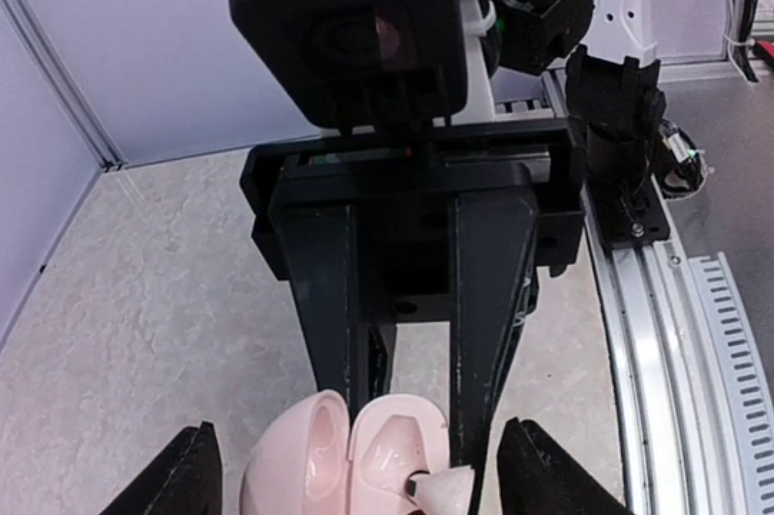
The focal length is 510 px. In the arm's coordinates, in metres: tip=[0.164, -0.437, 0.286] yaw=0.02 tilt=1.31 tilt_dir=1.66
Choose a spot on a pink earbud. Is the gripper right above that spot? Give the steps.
Pink earbud: at (444, 494)
Where the gripper would land: (358, 449)
Error right in the picture: about 0.017 m
Error up in the picture: about -0.011 m
Picture right, in the arm's axes = (cos(yaw), sin(yaw)) = (cos(0.02), sin(0.02)) = (1.000, 0.020)
Picture up, in the arm's axes = (-sin(yaw), cos(yaw)) = (-0.020, 1.000)
Move = error right * picture right + error up * picture up = 0.017 * (1.000, 0.020) + (-0.011) * (-0.020, 1.000) = (0.017, -0.011) m
Target = tip + move = (0.164, -0.437) + (0.017, -0.011) = (0.181, -0.448) m
Distance to move = sqrt(0.017^2 + (-0.011)^2) = 0.02025 m
Lined up (within 0.02 m)? 0.02025 >= 0.02, so no
